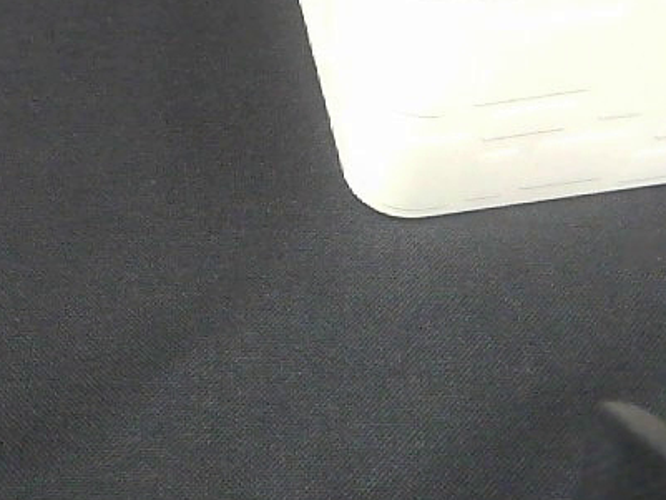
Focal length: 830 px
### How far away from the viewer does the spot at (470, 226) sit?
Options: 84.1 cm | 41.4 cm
41.4 cm

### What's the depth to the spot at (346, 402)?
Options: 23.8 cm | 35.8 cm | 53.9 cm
35.8 cm

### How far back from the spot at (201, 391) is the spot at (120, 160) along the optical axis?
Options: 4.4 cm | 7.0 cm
7.0 cm

